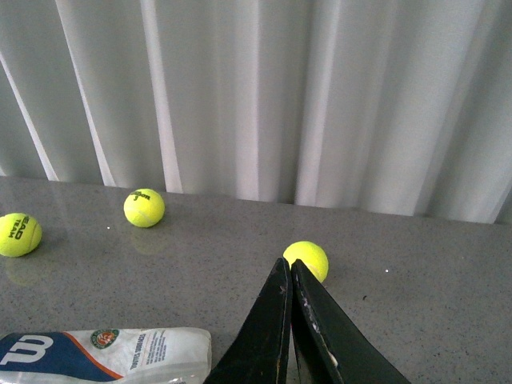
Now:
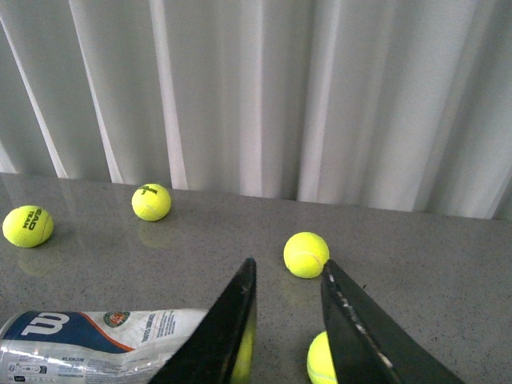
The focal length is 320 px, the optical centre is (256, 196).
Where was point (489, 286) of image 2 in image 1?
[492, 297]
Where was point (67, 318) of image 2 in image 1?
[51, 341]
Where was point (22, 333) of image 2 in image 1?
[1, 362]
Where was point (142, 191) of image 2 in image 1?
[134, 197]
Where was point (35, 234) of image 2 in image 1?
[22, 243]
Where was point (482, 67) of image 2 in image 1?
[488, 68]
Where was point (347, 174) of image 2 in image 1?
[346, 177]
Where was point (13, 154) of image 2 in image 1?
[0, 156]
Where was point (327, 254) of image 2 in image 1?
[326, 264]
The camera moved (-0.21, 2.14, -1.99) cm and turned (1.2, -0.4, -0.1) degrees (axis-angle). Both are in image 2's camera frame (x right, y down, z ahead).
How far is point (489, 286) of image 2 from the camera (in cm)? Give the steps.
In image 1: (492, 297)
Lens distortion: small
Corrected for the turn = (492, 297) rotated by (-1.2, 0.4, 0.1) degrees = (497, 305)
Disparity in y = 305 - 286 = 19 px
Pixels from centre = 305 - 196 = 109 px
Depth = (focal length * move down - pixels from centre * move ahead) / disparity = (320 * 2.14 - 109 * (-1.99)) / 19 = (684.8 - (-216.91)) / 19 = 901.71 / 19 = 47.5 cm
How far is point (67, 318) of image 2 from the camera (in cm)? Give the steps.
In image 1: (51, 341)
Lens distortion: small
Corrected for the turn = (51, 341) rotated by (-1.2, 0.4, 0.1) degrees = (52, 348)
Disparity in y = 348 - 318 = 30 px
Pixels from centre = 348 - 196 = 152 px
Depth = (focal length * move down - pixels from centre * move ahead) / disparity = (320 * 2.14 - 152 * (-1.99)) / 30 = (684.8 - (-302.48)) / 30 = 987.28 / 30 = 32.9 cm
